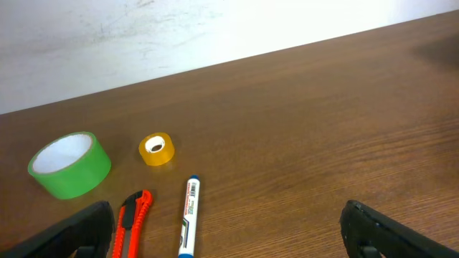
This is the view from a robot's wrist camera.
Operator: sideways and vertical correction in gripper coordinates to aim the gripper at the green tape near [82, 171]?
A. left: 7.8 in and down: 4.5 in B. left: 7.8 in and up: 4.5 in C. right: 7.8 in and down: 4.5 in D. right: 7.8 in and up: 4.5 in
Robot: A
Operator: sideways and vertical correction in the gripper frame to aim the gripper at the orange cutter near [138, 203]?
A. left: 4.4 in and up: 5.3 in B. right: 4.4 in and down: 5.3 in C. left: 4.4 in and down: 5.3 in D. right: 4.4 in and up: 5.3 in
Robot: C
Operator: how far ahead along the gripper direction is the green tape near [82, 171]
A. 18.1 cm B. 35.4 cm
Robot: A
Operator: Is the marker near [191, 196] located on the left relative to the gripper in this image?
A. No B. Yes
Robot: B
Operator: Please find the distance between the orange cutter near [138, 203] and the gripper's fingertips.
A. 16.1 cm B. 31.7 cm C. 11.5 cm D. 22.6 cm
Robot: D
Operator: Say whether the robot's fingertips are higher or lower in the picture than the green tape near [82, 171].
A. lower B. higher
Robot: A
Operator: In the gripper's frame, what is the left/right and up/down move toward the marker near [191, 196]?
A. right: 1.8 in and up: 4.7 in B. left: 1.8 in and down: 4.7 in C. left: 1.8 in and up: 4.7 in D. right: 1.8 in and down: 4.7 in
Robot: B
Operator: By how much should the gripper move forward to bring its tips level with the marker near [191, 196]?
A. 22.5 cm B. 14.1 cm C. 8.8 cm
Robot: B
